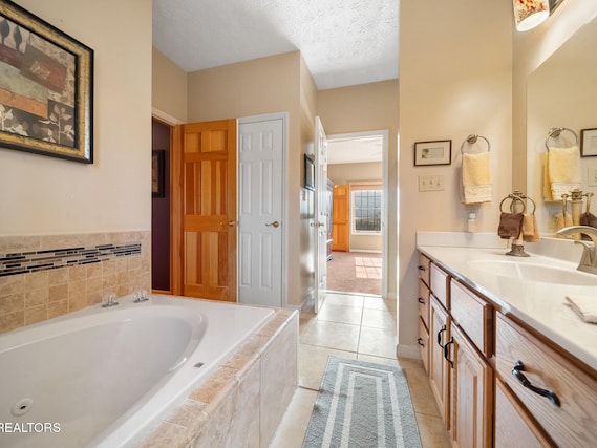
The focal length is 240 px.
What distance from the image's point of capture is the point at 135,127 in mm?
1476

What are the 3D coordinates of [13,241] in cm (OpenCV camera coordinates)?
(-113, 7, 96)

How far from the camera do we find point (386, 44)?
230cm

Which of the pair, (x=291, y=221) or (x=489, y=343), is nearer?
(x=489, y=343)

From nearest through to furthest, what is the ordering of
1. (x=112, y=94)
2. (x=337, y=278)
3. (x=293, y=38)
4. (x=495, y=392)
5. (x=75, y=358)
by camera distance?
(x=495, y=392)
(x=75, y=358)
(x=112, y=94)
(x=293, y=38)
(x=337, y=278)

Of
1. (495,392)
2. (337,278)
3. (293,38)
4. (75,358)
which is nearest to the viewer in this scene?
(495,392)

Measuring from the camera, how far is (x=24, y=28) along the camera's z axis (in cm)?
99

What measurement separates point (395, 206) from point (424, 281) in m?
1.56

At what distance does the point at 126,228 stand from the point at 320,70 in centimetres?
253

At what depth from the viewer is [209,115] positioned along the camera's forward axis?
269 centimetres

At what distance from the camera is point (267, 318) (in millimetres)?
1153

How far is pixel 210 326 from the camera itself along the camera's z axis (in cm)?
104

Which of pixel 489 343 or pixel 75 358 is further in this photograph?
pixel 75 358

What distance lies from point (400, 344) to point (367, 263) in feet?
11.1

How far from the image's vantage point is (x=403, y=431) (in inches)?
43.2

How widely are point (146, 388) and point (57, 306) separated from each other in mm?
558

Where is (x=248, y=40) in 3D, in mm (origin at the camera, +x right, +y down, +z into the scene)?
(-476, -1751, 2284)

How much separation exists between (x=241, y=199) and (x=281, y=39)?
158 centimetres

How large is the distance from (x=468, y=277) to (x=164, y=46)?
3.12 meters

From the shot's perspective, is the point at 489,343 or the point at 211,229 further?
the point at 211,229

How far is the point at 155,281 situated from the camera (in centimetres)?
295

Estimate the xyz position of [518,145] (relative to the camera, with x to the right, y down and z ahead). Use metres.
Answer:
(1.39, -0.49, 1.48)

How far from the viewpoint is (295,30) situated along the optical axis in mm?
2153
